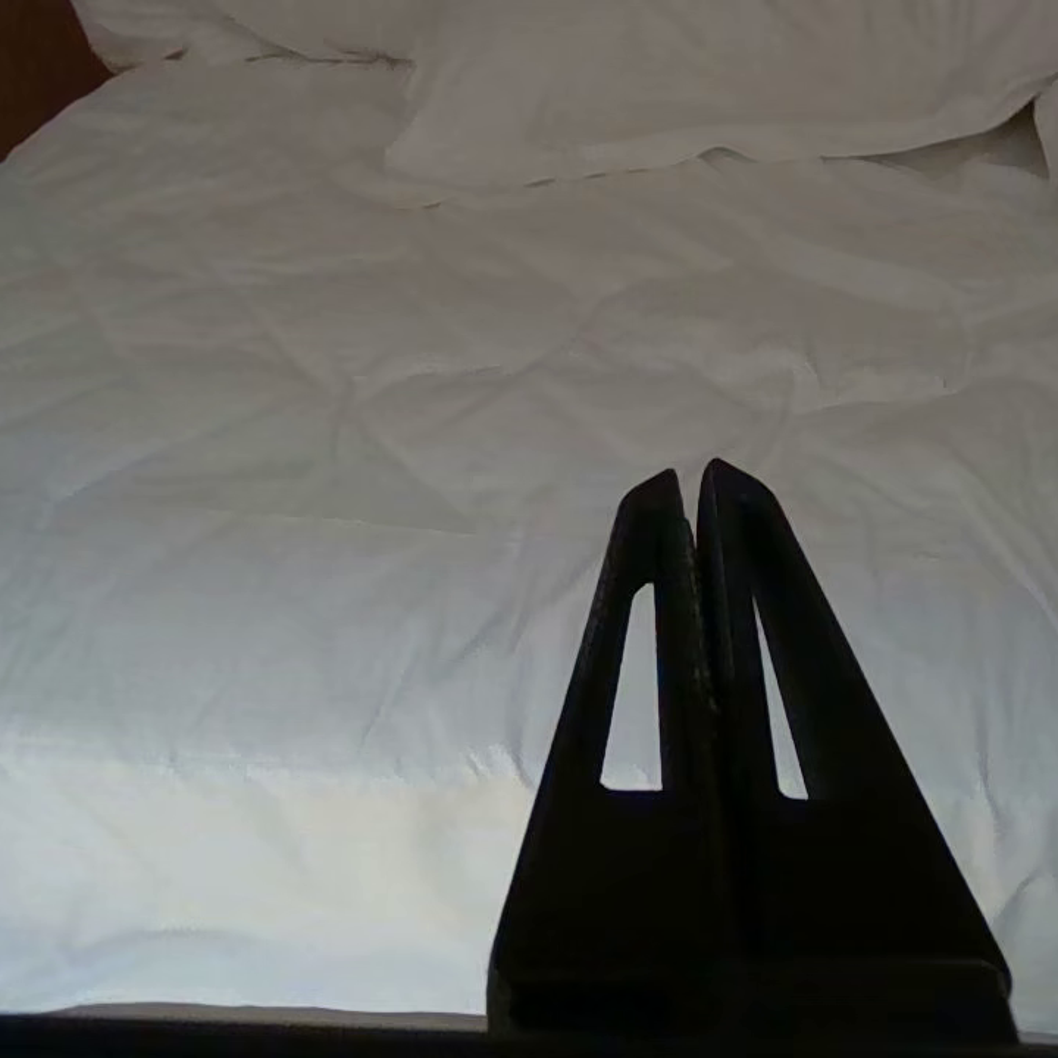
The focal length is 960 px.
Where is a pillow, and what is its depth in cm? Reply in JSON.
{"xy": [563, 85], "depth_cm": 90.7}
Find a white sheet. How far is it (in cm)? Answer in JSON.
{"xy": [138, 501], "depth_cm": 59.8}
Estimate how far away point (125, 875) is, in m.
0.560
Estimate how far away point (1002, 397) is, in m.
0.658
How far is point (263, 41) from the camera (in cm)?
115.4
